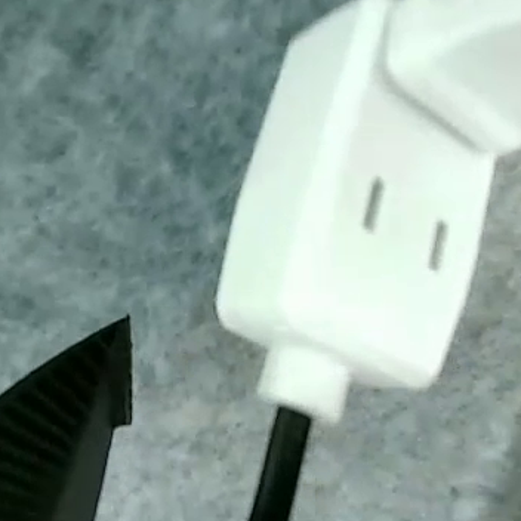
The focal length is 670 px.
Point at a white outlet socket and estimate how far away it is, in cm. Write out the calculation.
Position in the image: (355, 237)
Edges: (248, 172), (478, 243)
Size in pixels = sqrt((478 - 248)**2 + (243 - 172)**2) = 241 px
Actual size ~ 3.4 cm
Depth = focal length * actual size / size in pixels = 670 * 3.4 / 241 = 9.5 cm
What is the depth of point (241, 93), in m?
0.106
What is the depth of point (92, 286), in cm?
12.7
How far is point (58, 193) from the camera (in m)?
0.115
